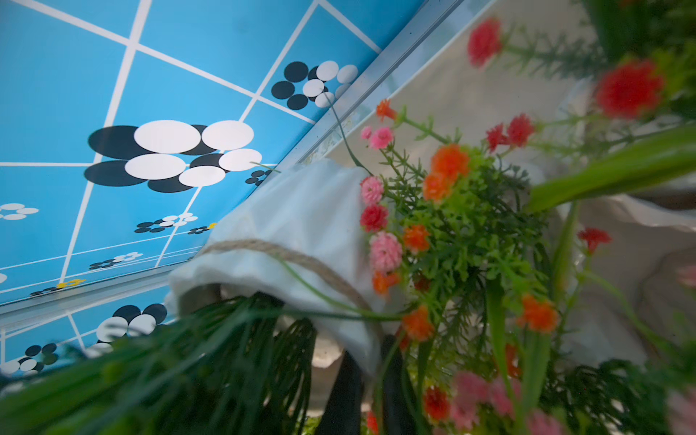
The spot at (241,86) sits 23.2 cm from the camera.
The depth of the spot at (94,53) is 16.4 cm.
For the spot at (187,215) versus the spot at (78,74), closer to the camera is the spot at (78,74).
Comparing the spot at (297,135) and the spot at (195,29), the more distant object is the spot at (297,135).
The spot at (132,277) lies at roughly 56.2 cm from the camera.
